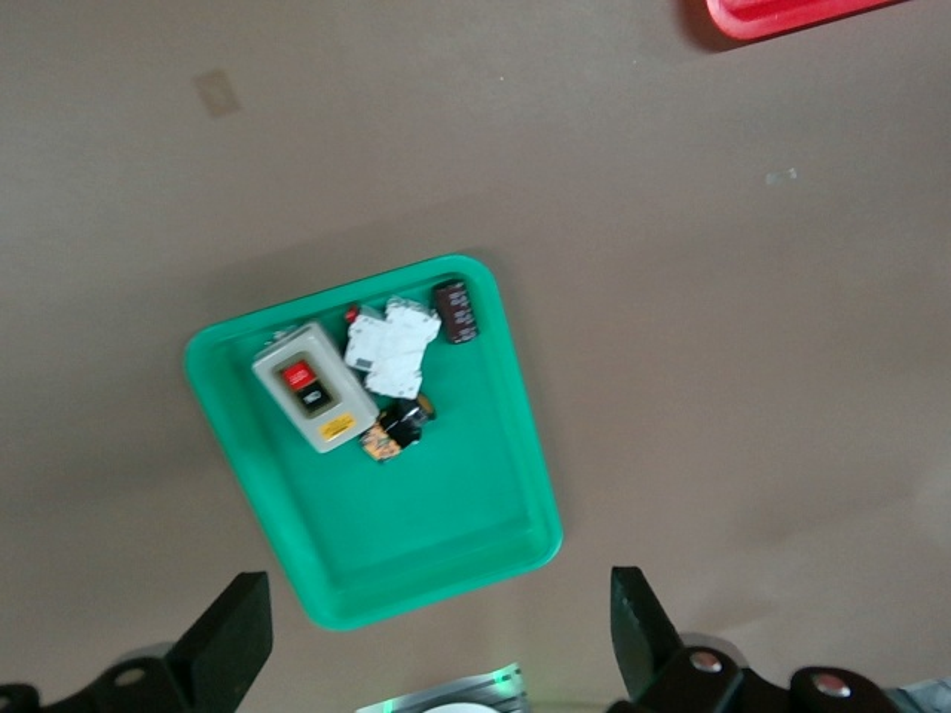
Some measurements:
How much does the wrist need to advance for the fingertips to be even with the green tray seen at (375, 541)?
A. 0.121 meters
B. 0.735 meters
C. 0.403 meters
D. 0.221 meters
C
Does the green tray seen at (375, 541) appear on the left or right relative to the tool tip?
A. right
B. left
B
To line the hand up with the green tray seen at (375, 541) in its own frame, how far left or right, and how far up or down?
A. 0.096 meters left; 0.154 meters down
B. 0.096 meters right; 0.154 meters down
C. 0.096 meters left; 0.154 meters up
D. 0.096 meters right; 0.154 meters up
A
